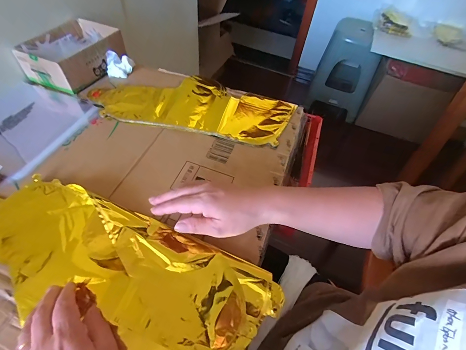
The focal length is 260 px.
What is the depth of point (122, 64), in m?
0.566
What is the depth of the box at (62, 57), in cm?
57.4
